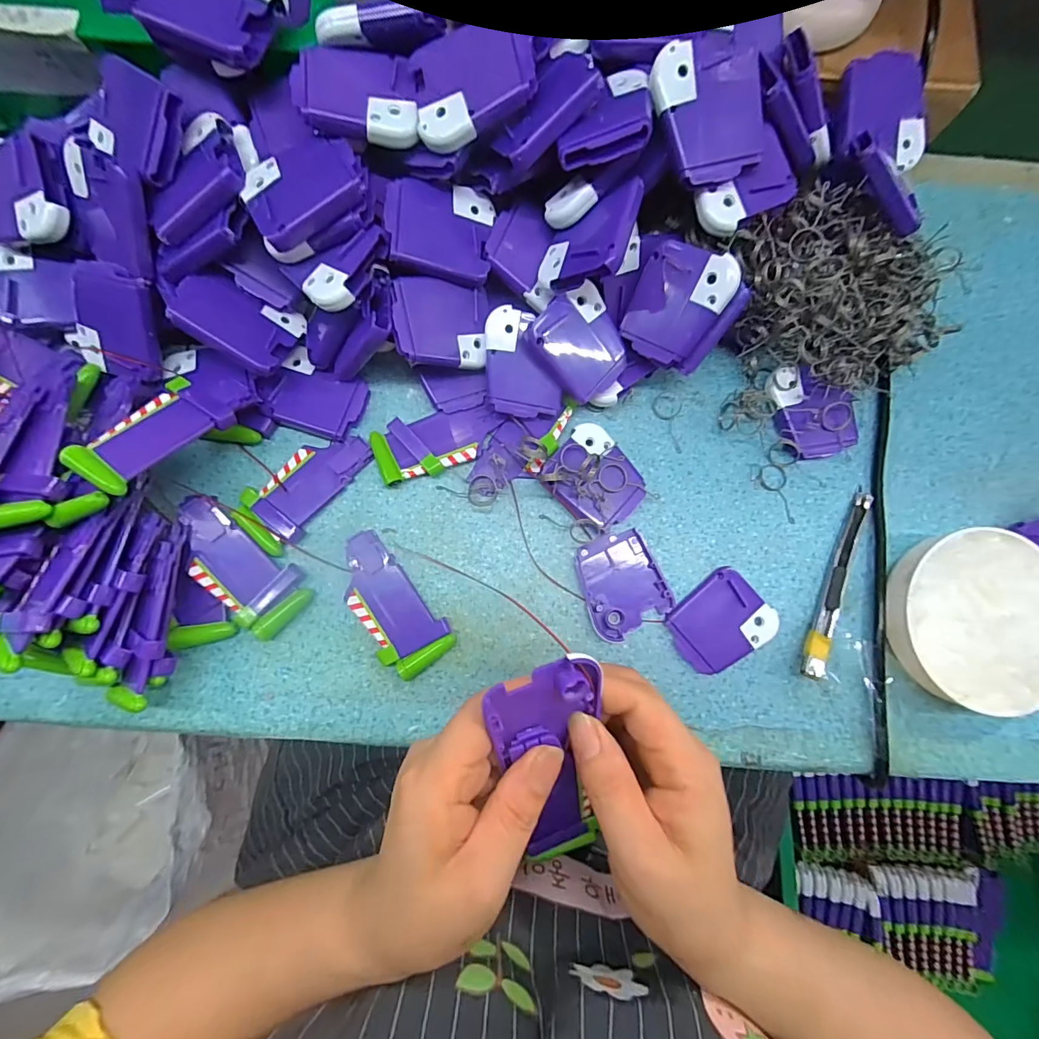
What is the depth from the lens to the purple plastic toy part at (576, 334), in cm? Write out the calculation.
Opposite edges: (561, 292), (611, 396)
Real size across the view ≈ 7.1 cm
Size in pixels = √((611 - 561)² + (396 - 292)²) = 115 px
Focal length ≈ 470 px
Depth = focal length × real size / size in pixels = 470 × 7.1 / 115 = 29.0 cm
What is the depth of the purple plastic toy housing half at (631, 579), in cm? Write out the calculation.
Opposite edges: (596, 538), (640, 625)
Real size across the view ≈ 6.2 cm
Size in pixels = √((640 - 596)² + (625 - 538)²) = 97 px
Depth = focal length × real size / size in pixels = 470 × 6.2 / 97 = 30.0 cm
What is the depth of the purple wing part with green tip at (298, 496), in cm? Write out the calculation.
Opposite edges: (353, 436), (268, 532)
Real size across the view ≈ 8.1 cm
Size in pixels = √((353 - 268)² + (532 - 436)²) = 128 px
Depth = focal length × real size / size in pixels = 470 × 8.1 / 128 = 29.7 cm
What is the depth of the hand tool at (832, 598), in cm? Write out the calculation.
Opposite edges: (859, 492), (809, 677)
Real size across the view ≈ 12.1 cm
Size in pixels = √((859 - 809)² + (677 - 492)²) = 192 px
Depth = focal length × real size / size in pixels = 470 × 12.1 / 192 = 29.6 cm
